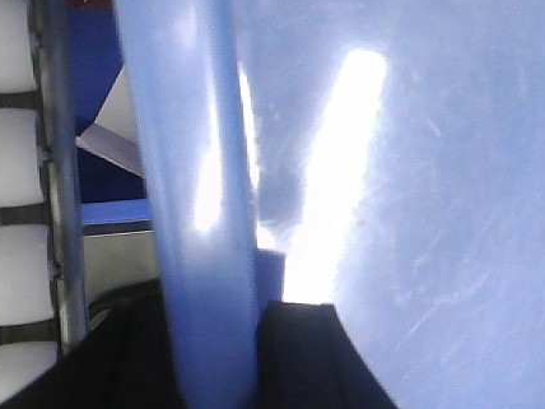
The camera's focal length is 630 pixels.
The spot at pixel <352, 36> appears at a camera distance of 154 mm.
The spot at pixel <352, 36> and the spot at pixel <246, 59> sit about 26 mm from each other.
Of the pair the spot at pixel <493, 154> and the spot at pixel <233, 139>, the one farther out is the spot at pixel <493, 154>.
